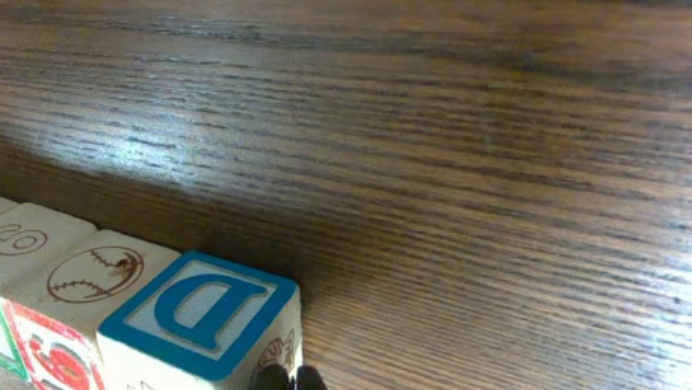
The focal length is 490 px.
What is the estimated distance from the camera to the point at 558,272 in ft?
0.267

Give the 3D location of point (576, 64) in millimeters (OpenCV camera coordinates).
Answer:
(30, -17, 68)

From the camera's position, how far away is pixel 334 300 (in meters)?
0.102

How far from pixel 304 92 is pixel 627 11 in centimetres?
4.6

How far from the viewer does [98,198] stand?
11.8cm

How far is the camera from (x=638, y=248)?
0.075 metres

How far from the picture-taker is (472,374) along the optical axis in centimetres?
9.7

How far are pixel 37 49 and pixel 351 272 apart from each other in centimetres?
8.6

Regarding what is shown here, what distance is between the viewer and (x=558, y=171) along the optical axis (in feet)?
0.245

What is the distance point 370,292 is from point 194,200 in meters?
0.043

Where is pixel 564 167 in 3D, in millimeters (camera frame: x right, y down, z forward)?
(31, -4, 74)

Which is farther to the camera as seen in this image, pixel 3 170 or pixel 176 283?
pixel 3 170

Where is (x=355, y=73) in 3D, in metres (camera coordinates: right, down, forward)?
(0.001, -0.019, 0.079)

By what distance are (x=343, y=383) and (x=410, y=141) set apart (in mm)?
61

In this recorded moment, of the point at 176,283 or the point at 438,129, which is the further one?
the point at 176,283

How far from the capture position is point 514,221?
0.080m

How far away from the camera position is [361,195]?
89 mm

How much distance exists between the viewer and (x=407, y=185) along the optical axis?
0.277 ft

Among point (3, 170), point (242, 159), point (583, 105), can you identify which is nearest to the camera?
point (583, 105)

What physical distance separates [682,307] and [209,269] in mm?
83

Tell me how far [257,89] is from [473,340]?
0.061 m

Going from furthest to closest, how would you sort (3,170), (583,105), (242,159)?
(3,170) > (242,159) > (583,105)
